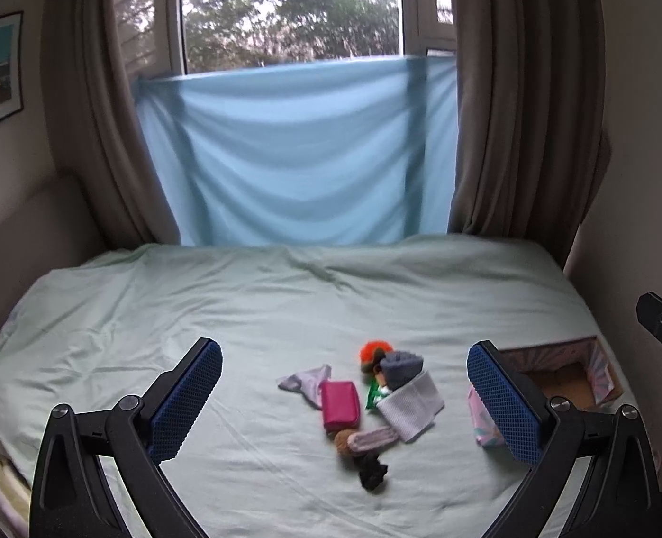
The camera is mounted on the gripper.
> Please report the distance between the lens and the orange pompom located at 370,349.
It's 59.4 centimeters away.
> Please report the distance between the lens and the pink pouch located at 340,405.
It's 50.8 centimeters away.
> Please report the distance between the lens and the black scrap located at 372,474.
It's 40.7 centimeters away.
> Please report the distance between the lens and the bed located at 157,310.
It's 79.7 centimeters away.
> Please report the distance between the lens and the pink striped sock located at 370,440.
It's 45.9 centimeters away.
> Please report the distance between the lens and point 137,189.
It's 93.6 centimeters away.
